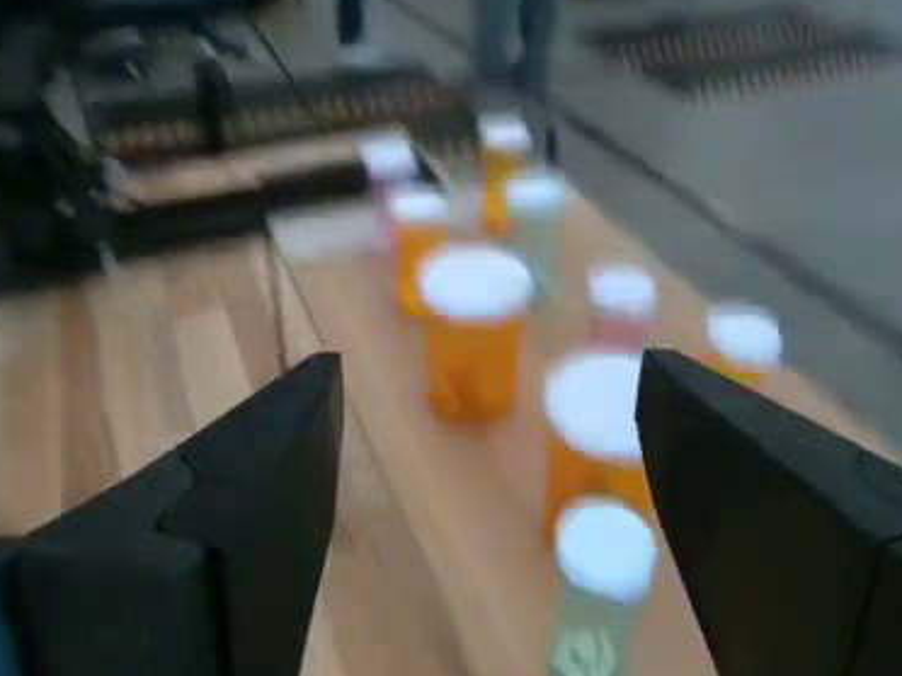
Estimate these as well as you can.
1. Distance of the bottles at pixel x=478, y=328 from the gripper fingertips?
0.20 m from the fingertips.
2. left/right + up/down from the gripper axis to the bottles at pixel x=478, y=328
Move the gripper 0.01 m right and 0.08 m down.
